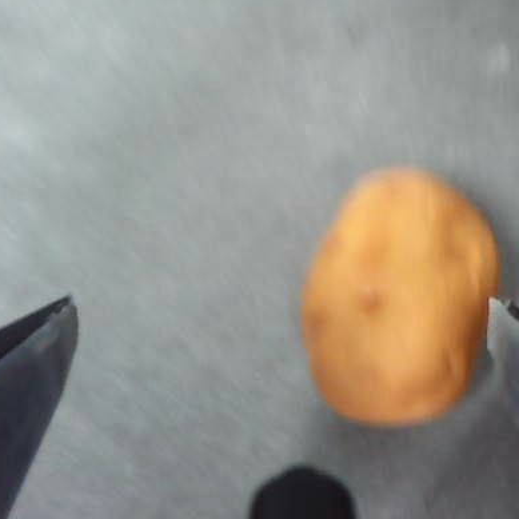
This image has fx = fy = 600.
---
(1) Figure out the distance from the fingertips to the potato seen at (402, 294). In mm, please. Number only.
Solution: 57
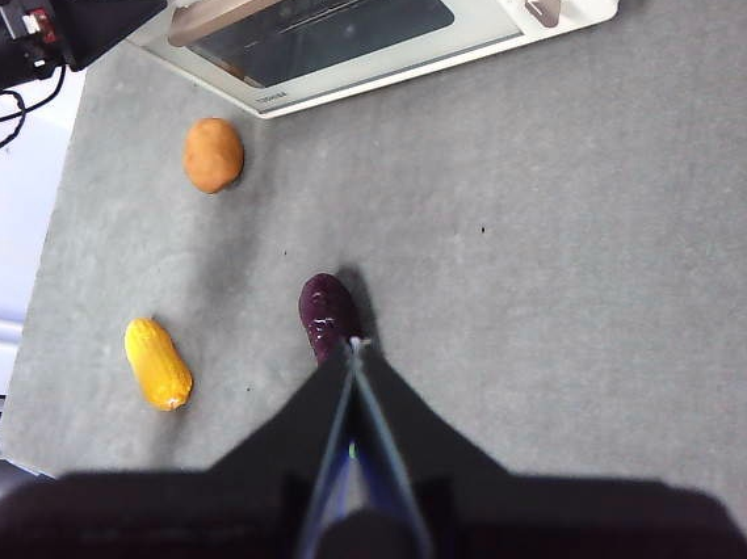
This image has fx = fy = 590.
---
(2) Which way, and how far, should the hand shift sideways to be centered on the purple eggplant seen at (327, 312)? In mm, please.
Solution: left 26
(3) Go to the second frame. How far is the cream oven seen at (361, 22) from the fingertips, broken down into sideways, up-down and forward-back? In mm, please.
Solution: right 2, up 65 and forward 360
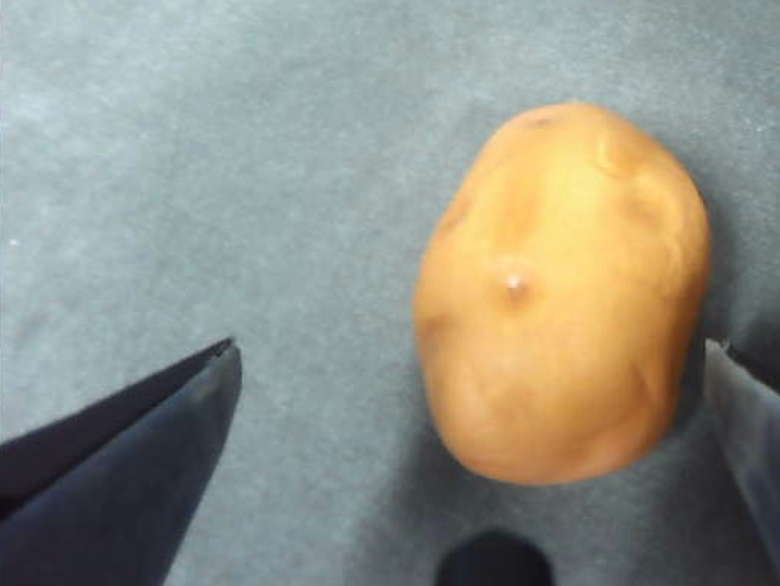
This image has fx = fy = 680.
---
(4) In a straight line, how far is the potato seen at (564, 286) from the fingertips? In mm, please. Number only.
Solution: 22
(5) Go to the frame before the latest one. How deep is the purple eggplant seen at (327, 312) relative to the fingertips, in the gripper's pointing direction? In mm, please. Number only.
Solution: 317
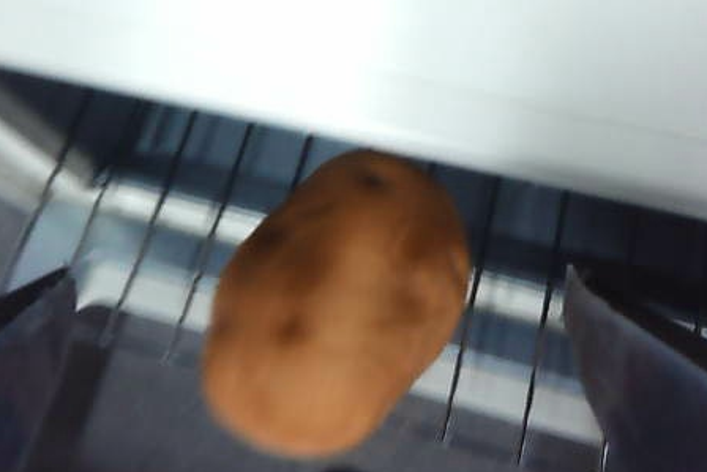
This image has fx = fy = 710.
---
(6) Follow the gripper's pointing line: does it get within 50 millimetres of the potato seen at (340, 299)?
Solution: Yes
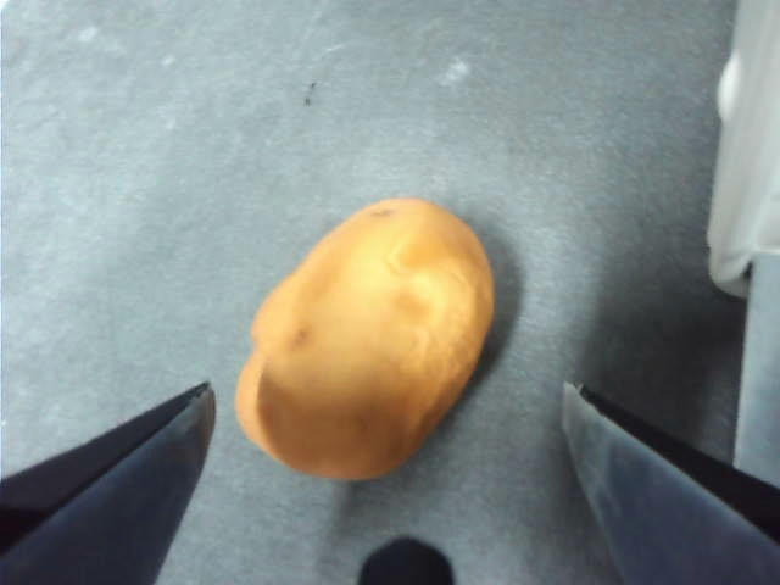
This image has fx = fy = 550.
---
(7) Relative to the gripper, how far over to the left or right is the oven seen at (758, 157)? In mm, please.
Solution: right 78
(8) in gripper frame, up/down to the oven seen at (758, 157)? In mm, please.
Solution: up 56
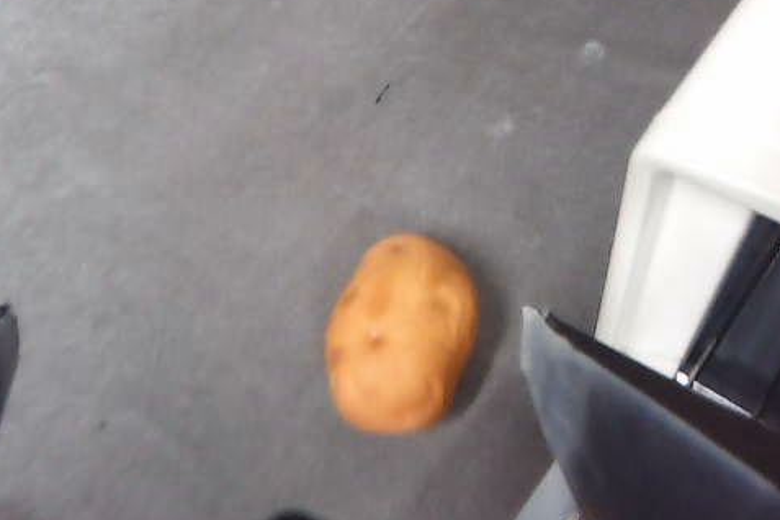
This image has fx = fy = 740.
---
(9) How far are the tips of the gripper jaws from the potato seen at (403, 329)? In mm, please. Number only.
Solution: 184
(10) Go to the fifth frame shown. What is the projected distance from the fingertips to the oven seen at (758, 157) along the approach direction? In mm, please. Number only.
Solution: 6
